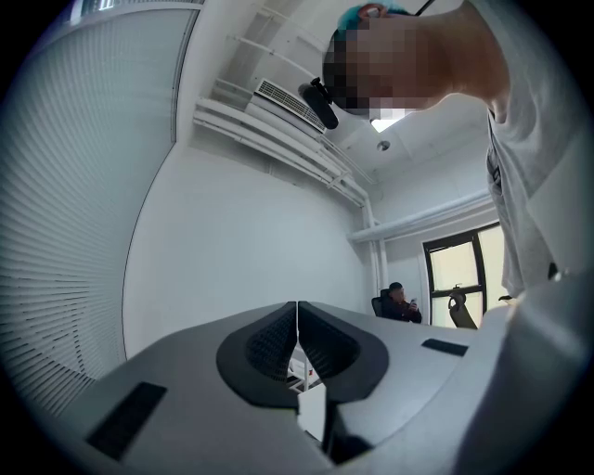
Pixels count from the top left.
Checking: how far is the spot at pixel 236,139 from my camera right now? 1.3 m
What's the length of the vector from the spot at pixel 345,236 to the spot at pixel 330,272? 0.8 m
The spot at pixel 192,246 or the spot at pixel 225,198, farther from camera? the spot at pixel 225,198
How far off is the spot at pixel 345,236 from whoever took this picture? 2.4 m
Find which of the spot at pixel 330,272 and the spot at pixel 230,117 lies farther from the camera. the spot at pixel 330,272
Report the depth value at the spot at pixel 183,233. 1.0 m
What's the spatial distance between the spot at pixel 230,117 and the spot at pixel 183,233? 1.3 m
